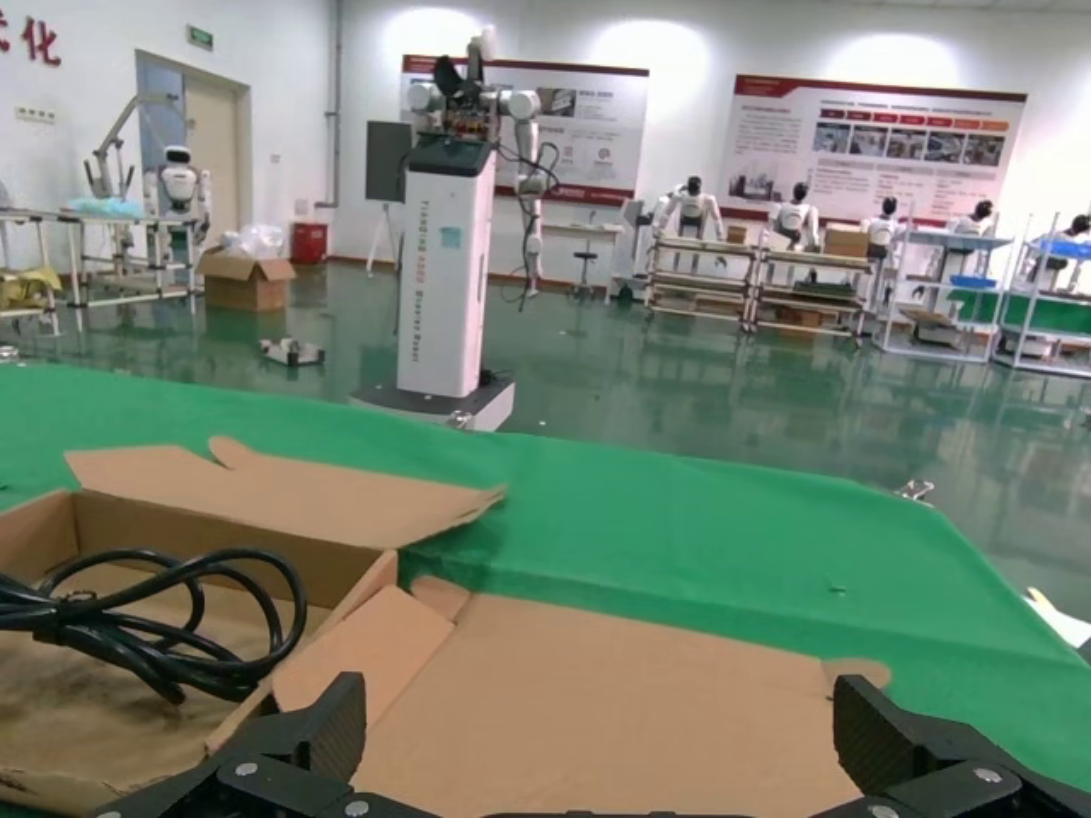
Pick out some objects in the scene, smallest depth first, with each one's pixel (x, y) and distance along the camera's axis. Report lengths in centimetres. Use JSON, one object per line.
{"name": "brown cardboard box", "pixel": [80, 731], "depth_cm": 32.8}
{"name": "coiled black cable", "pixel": [166, 658], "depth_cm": 34.1}
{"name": "open cardboard box", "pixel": [478, 704], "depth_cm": 34.9}
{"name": "white humanoid robot", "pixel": [450, 167], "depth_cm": 241.6}
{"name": "white metal rack", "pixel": [46, 312], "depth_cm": 400.1}
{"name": "brown cardboard box", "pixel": [230, 282], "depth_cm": 514.3}
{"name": "white humanoid robot", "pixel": [183, 183], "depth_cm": 531.9}
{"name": "green exit sign", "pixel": [196, 36], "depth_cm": 564.1}
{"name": "white metal rack", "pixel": [1025, 346], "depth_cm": 565.8}
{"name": "white humanoid robot", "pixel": [883, 229], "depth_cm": 590.3}
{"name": "white metal rack", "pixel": [935, 336], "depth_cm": 601.0}
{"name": "brown cardboard box", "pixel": [837, 242], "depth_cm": 608.2}
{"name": "wall poster board", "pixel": [856, 145], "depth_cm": 616.4}
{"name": "white humanoid robot", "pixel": [796, 220], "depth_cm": 619.3}
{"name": "white humanoid robot", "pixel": [696, 208], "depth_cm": 637.0}
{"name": "wall poster board", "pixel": [594, 116], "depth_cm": 649.7}
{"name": "white metal rack", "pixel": [667, 292], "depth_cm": 657.0}
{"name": "red box", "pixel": [309, 241], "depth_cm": 690.0}

